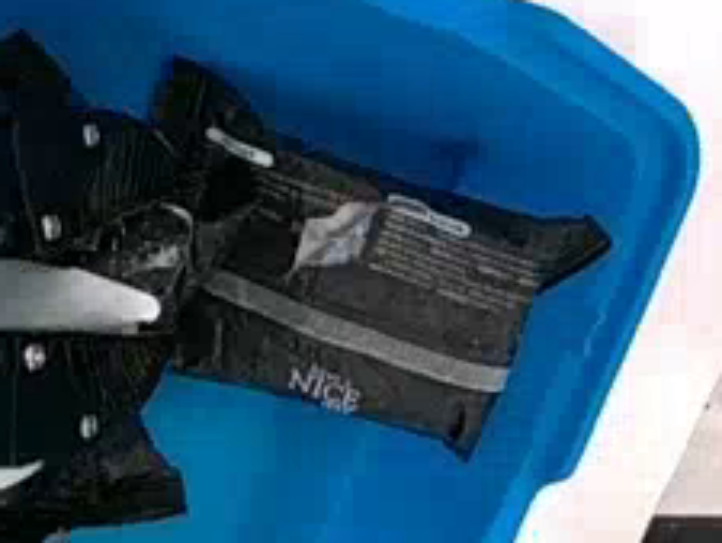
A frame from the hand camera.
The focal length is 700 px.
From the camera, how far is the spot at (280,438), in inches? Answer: Around 9.9 in
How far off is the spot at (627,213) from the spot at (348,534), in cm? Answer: Around 15.4 cm
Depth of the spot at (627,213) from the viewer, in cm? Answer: Around 20.8 cm
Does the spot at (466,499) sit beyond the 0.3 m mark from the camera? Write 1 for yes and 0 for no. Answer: 0
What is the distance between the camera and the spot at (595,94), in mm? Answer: Around 197 mm
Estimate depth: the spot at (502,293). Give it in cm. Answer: Around 21.1 cm
